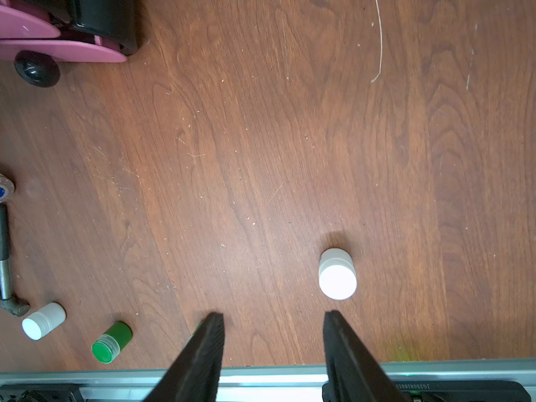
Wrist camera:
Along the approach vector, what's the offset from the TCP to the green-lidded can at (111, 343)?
12.0 centimetres
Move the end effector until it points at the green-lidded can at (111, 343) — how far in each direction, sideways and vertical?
21.8 centimetres left; 20.2 centimetres down
